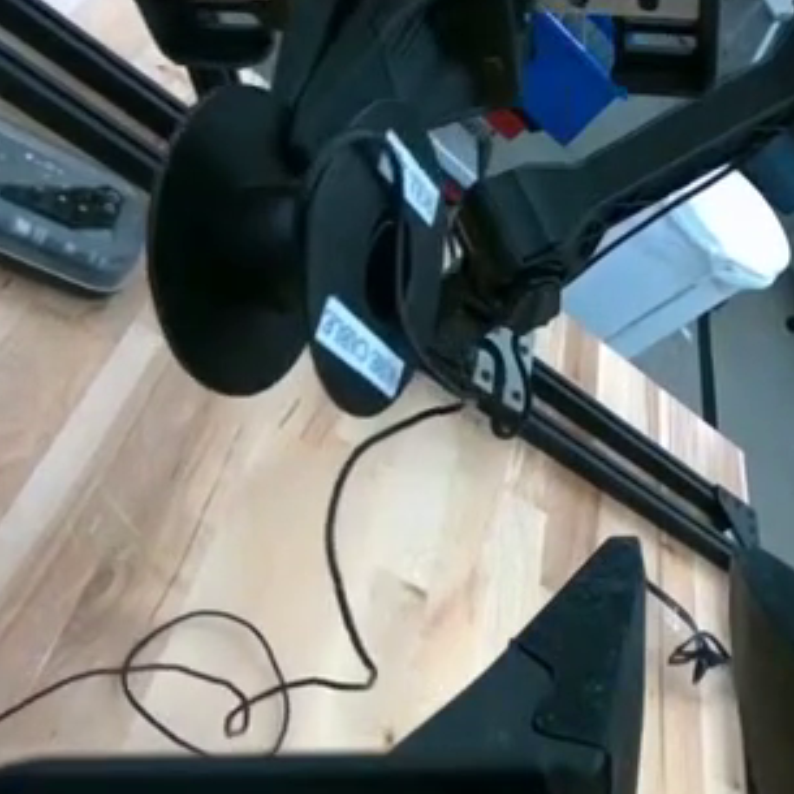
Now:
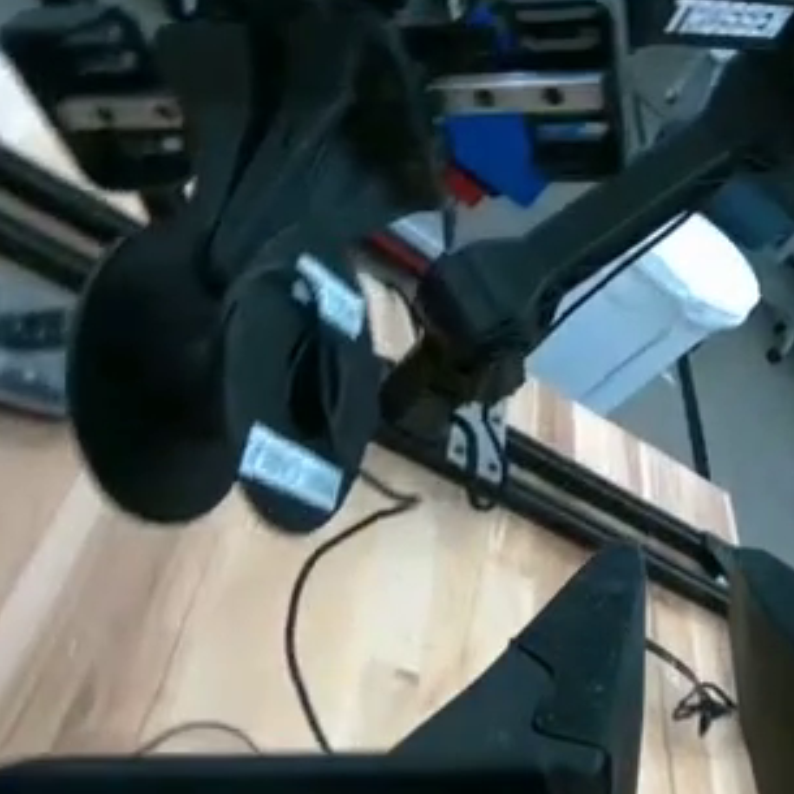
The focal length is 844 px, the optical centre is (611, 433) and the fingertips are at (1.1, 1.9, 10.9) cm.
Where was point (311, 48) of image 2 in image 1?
out of view
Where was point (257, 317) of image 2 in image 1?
[343, 188]
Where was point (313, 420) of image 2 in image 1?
[384, 302]
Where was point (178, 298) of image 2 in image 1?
[258, 167]
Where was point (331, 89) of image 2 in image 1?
out of view
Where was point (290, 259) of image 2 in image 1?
[379, 132]
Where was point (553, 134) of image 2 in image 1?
[640, 43]
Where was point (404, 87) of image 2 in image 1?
out of view
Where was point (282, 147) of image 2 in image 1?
[368, 26]
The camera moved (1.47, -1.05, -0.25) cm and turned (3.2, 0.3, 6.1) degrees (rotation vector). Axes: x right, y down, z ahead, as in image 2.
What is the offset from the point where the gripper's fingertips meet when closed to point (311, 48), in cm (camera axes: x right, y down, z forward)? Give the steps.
In image 1: out of view, so can't triangulate
Estimated depth ≈ 21.3 cm
Right of the camera = (x − centre x) × depth ÷ focal length = (311 − 611) × 21.3 ÷ 844 = -7.6 cm
Down from the camera = (y − centre y) × depth ÷ focal length = (48 − 433) × 21.3 ÷ 844 = -9.7 cm
Offset = (right, down, depth) − fingertips = (-7.6, -9.7, 21.3) − (1.1, 1.9, 10.9) = (-8.7, -11.6, 10.4) cm
Would the fingertips close on that exact spot? no
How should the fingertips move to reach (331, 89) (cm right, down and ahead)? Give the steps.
In image 1: out of view, so can't triangulate
Estimated depth ≈ 21.6 cm
Right of the camera = (x − centre x) × depth ÷ focal length = (331 − 611) × 21.6 ÷ 844 = -7.2 cm
Down from the camera = (y − centre y) × depth ÷ focal length = (89 − 433) × 21.6 ÷ 844 = -8.8 cm
Offset = (right, down, depth) − fingertips = (-7.2, -8.8, 21.6) − (1.1, 1.9, 10.9) = (-8.3, -10.7, 10.7) cm
Would the fingertips close on that exact spot? no
